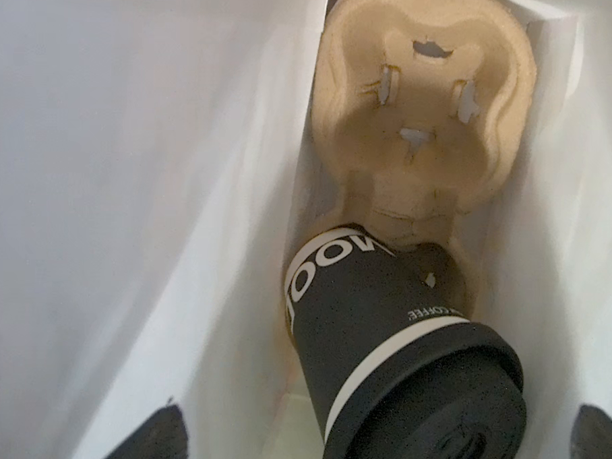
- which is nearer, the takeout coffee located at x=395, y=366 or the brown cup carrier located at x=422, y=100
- the takeout coffee
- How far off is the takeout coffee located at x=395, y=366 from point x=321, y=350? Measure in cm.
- about 4.6 centimeters
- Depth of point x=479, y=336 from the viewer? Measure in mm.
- about 170 millimeters
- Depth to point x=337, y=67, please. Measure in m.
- about 0.228 meters
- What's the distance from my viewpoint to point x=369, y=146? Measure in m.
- about 0.251 meters
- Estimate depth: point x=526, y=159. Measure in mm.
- about 208 millimeters
